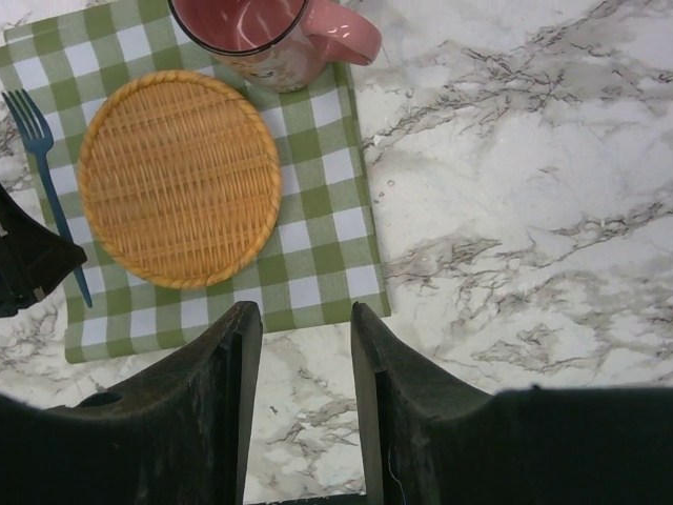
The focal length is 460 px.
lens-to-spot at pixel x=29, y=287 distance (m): 0.283
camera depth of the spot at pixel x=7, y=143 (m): 0.410
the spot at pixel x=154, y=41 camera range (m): 0.379
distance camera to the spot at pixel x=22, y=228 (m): 0.296
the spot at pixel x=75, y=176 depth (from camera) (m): 0.405
